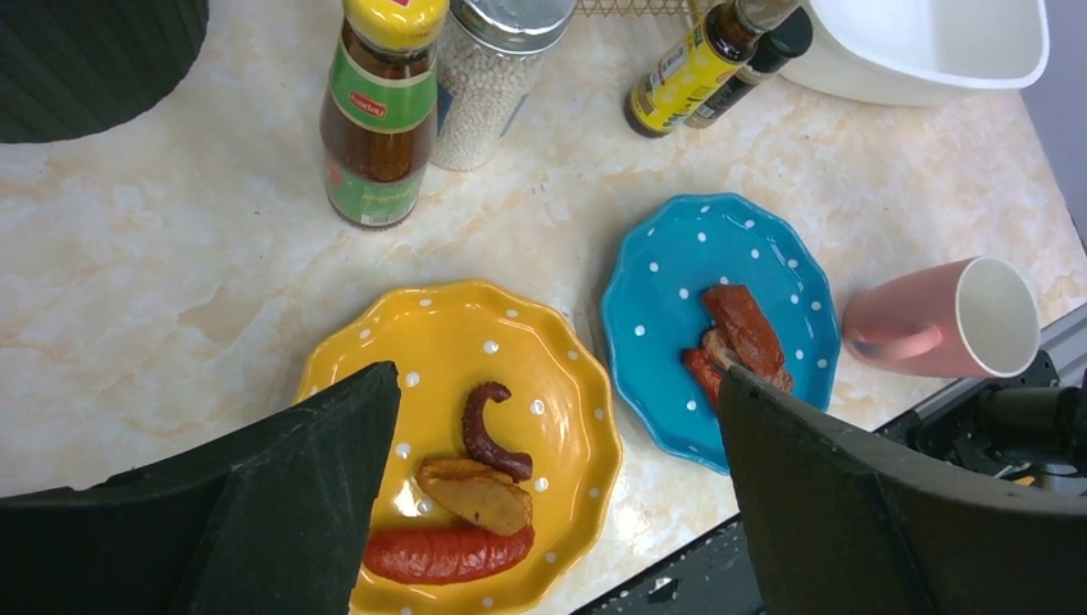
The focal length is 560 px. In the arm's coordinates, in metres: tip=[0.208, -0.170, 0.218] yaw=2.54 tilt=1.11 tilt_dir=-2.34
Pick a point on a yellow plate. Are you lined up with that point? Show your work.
Yellow plate: pixel (462, 333)
Spot straight below the gripper: (444, 403)
Error right in the picture ~ 0.008 m
Error up in the picture ~ 0.042 m
Picture right, in the arm's axes = (cos(yaw), sin(yaw)) = (cos(2.54), sin(2.54)) = (-0.824, 0.566)
Picture up, in the arm's axes = (-sin(yaw), cos(yaw)) = (-0.566, -0.824)
Move = error right * picture right + error up * picture up = 0.008 * (-0.824, 0.566) + 0.042 * (-0.566, -0.824) = (-0.030, -0.030) m
New position = tip + move = (0.208, -0.170) + (-0.030, -0.030) = (0.178, -0.200) m
Length of the move = sqrt((-0.030)**2 + (-0.030)**2) = 0.042 m
Lined up (within 0.02 m)? 0.042 >= 0.02, so no
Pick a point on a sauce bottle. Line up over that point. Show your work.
Sauce bottle: pixel (378, 109)
Spot straight below the gripper: (444, 403)
Error right in the picture ~ -0.051 m
Error up in the picture ~ 0.104 m
Picture right, in the arm's axes = (cos(yaw), sin(yaw)) = (cos(2.54), sin(2.54)) = (-0.824, 0.566)
Picture up, in the arm's axes = (-sin(yaw), cos(yaw)) = (-0.566, -0.824)
Move = error right * picture right + error up * picture up = -0.051 * (-0.824, 0.566) + 0.104 * (-0.566, -0.824) = (-0.017, -0.115) m
New position = tip + move = (0.208, -0.170) + (-0.017, -0.115) = (0.191, -0.285) m
Length of the move = sqrt((-0.017)**2 + (-0.115)**2) = 0.116 m
Lined up before the move (within 0.02 m)? 0.116 >= 0.02, so no
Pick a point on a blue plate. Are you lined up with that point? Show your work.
Blue plate: pixel (712, 242)
Spot straight below the gripper: (444, 403)
Error right in the picture ~ 0.191 m
Error up in the picture ~ 0.121 m
Picture right, in the arm's axes = (cos(yaw), sin(yaw)) = (cos(2.54), sin(2.54)) = (-0.824, 0.566)
Picture up, in the arm's axes = (-sin(yaw), cos(yaw)) = (-0.566, -0.824)
Move = error right * picture right + error up * picture up = 0.191 * (-0.824, 0.566) + 0.121 * (-0.566, -0.824) = (-0.226, 0.008) m
New position = tip + move = (0.208, -0.170) + (-0.226, 0.008) = (-0.018, -0.162) m
Length of the move = sqrt((-0.226)**2 + 0.008**2) = 0.226 m
Lined up (within 0.02 m)? 0.226 >= 0.02, so no
